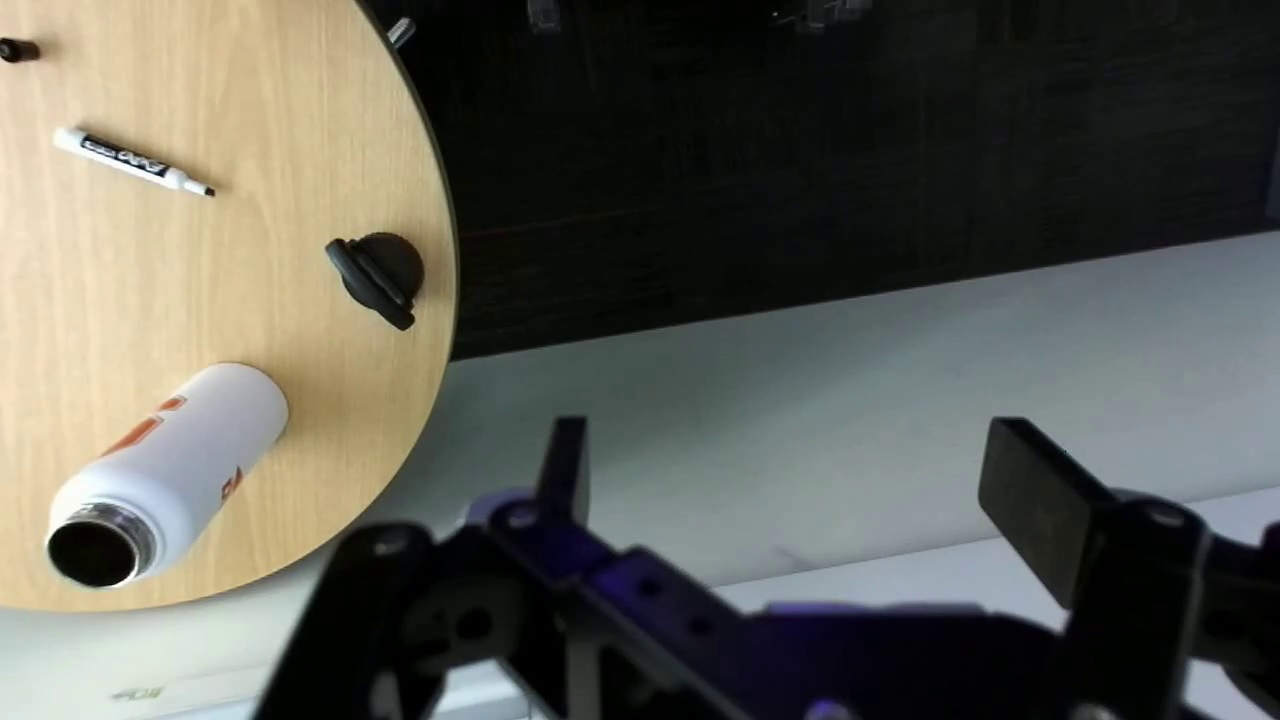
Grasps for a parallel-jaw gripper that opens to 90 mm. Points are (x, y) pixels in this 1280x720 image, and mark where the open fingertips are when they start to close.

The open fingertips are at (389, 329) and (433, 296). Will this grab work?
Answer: Yes

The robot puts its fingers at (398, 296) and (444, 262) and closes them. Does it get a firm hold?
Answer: No

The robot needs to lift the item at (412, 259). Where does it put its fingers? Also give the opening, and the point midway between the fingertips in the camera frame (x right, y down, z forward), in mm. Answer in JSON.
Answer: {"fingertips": [[323, 262], [423, 294]], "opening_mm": 86, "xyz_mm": [-237, -72, 642]}

